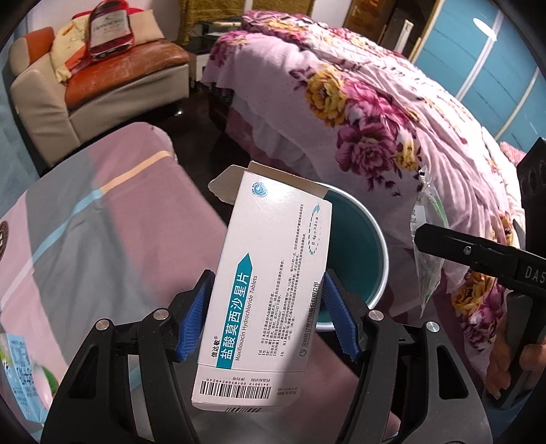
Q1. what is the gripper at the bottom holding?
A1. a white container with a teal label

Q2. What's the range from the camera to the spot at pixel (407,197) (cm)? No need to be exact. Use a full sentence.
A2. In this image, the depth of the spot at pixel (407,197) is roughly 31cm.

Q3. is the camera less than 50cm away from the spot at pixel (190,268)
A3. Yes

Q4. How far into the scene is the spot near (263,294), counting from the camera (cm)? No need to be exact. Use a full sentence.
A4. The depth of the spot near (263,294) is 10cm.

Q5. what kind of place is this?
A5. a room in a home

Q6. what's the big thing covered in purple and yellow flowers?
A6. it looks like a floral bedspread or fabric cover.

